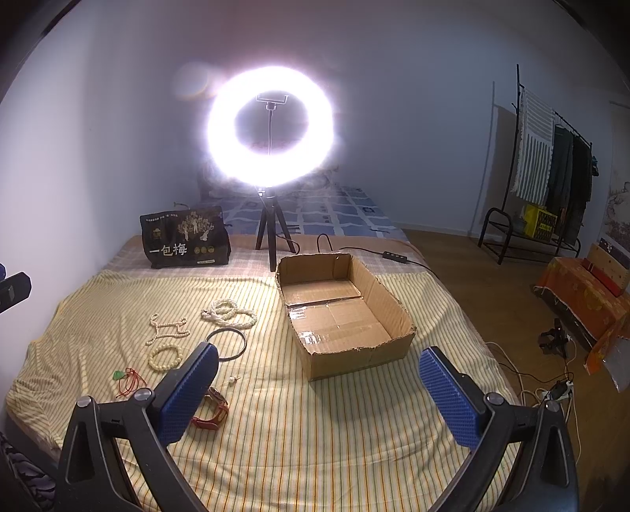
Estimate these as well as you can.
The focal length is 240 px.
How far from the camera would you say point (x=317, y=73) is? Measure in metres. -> Roughly 1.32 meters.
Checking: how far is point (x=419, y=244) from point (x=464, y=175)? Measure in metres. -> Roughly 0.81 meters.
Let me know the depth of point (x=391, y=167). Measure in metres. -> Roughly 1.72 meters.
